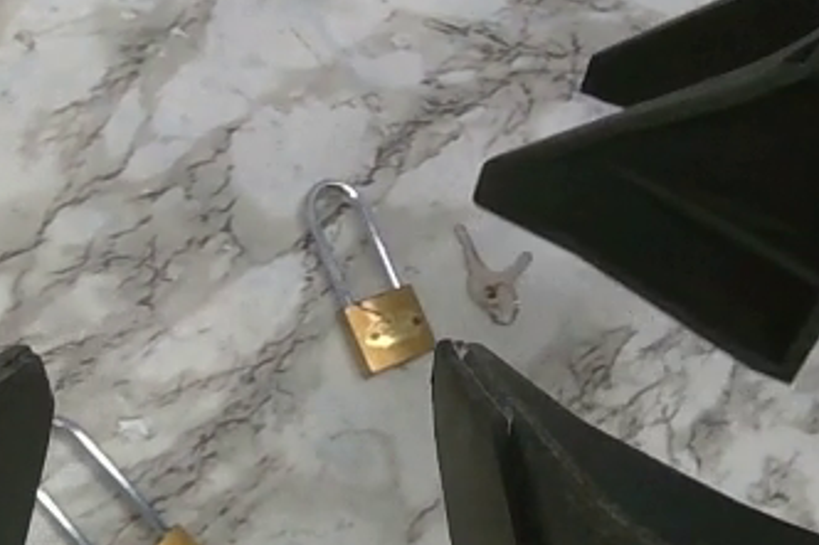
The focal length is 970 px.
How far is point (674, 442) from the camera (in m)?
0.381
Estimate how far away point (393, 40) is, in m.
0.404
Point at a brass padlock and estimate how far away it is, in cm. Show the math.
Location: (388, 324)
Edges: (325, 180), (404, 364)
Apparent size = sqrt((404 - 325)^2 + (364 - 180)^2) = 200 px
Actual size: about 7.7 cm
Distance = focal length * actual size / apparent size = 970 * 7.7 / 200 = 37.3 cm
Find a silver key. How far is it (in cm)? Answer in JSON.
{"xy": [492, 287], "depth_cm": 37.8}
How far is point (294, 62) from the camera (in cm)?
38.4
